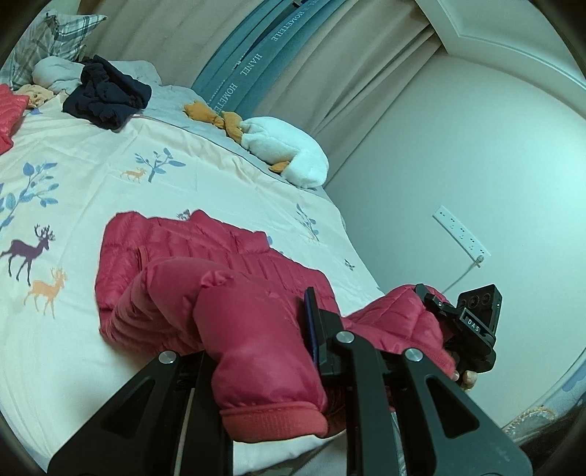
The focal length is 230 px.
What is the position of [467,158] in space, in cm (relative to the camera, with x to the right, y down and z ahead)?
(98.4, -44.1, 91.2)

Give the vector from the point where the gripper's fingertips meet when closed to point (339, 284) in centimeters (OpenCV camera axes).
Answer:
(13.8, 9.9, 49.3)

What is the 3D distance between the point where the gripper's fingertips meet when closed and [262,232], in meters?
0.361

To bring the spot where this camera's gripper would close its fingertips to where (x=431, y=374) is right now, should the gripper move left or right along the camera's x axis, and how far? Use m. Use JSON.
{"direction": "right", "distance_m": 0.049}

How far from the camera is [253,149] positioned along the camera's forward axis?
886 mm

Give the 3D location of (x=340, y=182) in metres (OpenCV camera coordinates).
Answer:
(0.368, -0.413, 1.614)

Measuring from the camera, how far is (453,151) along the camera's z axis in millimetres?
977

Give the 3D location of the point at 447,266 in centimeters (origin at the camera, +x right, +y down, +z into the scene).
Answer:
(79.6, 14.9, 94.4)

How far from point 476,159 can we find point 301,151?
3.224 ft

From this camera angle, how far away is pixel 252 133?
845mm

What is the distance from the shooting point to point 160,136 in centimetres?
54.5

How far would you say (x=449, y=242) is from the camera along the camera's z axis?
0.957 meters

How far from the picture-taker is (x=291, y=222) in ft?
2.473

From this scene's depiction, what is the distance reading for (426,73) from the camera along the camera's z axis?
1.101m

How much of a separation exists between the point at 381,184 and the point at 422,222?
1.285 ft

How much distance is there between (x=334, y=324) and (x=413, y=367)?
0.042 m

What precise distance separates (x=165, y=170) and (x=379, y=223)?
1.212m

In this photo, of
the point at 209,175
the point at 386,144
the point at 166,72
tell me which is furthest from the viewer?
the point at 386,144

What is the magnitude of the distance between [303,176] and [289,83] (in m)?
0.778

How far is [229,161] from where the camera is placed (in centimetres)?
70.3

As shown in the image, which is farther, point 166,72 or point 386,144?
point 386,144

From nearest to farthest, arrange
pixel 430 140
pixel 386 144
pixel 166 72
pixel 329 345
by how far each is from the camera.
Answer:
pixel 329 345 < pixel 166 72 < pixel 430 140 < pixel 386 144

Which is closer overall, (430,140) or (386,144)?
(430,140)

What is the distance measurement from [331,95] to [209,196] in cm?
123.9

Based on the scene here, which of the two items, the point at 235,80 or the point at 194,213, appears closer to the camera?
the point at 194,213

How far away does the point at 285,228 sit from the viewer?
0.688m

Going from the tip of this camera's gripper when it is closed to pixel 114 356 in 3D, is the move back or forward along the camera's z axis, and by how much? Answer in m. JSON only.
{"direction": "forward", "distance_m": 0.023}
